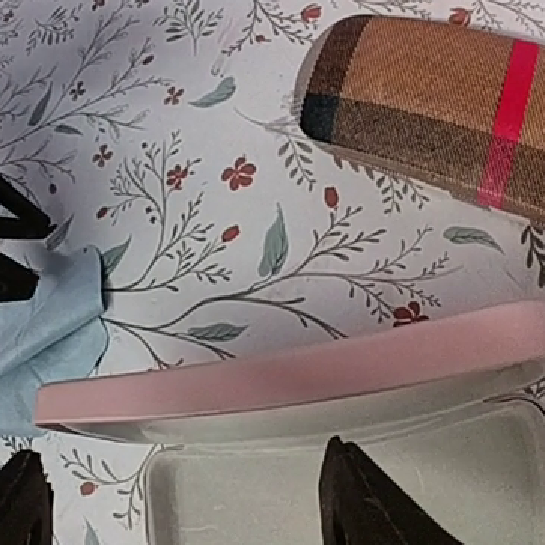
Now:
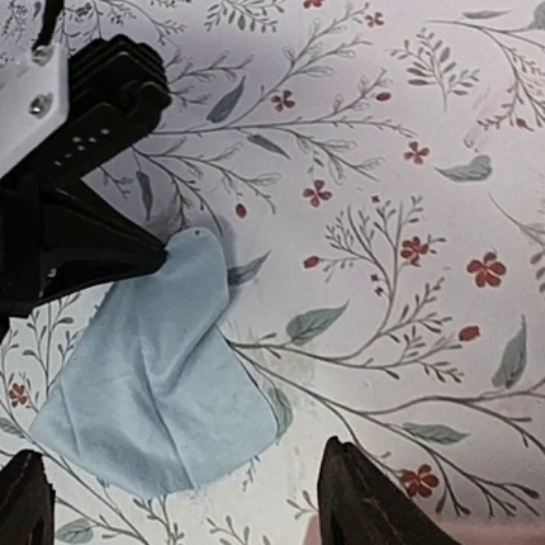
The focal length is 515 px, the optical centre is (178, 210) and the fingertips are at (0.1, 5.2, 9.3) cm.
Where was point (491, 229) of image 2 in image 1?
[239, 137]
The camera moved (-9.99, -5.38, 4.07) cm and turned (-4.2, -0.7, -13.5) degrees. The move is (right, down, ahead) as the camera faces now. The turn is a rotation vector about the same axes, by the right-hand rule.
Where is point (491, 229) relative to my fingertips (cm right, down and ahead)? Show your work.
Match in image 1: (239, 137)
Lens distortion: too large to triangulate
Depth: about 20.4 cm
Right of the camera: about 14.2 cm
Down from the camera: about 0.9 cm
Offset = (right, down, depth) - fingertips = (14.2, 0.9, 20.4) - (0.1, 5.2, 9.3) = (14.1, -4.3, 11.1) cm
Would the fingertips close on that exact spot? no
